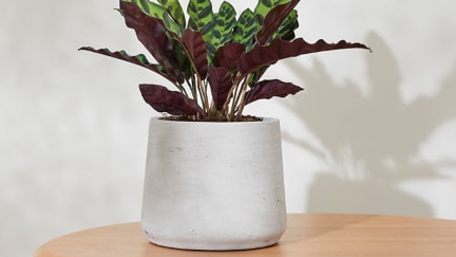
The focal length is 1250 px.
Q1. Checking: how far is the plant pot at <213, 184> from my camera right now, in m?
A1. 1.407

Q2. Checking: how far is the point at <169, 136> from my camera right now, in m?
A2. 1.425

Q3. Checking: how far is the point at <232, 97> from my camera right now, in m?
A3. 1.482

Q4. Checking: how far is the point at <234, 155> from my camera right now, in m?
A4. 1.411

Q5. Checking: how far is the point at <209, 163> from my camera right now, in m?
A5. 1.407

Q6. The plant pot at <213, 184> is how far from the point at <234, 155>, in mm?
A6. 40

